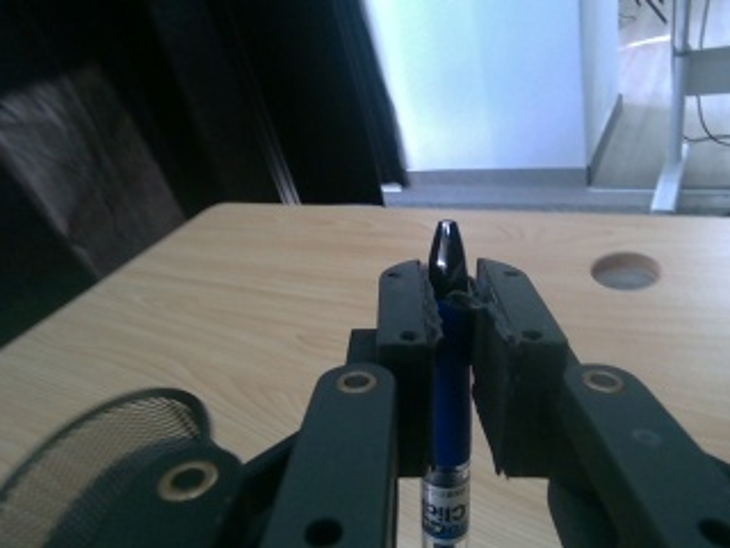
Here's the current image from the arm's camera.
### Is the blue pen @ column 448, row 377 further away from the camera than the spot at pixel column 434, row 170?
no

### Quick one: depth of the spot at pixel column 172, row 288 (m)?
Somewhere near 0.544 meters.

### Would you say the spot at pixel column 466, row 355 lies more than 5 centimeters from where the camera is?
yes

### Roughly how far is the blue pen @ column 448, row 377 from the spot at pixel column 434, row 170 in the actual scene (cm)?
Roughly 195.9 centimeters in a straight line.

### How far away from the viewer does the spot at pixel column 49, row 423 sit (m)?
It's 0.406 meters away.

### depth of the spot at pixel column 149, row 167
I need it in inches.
Somewhere near 54.5 inches.

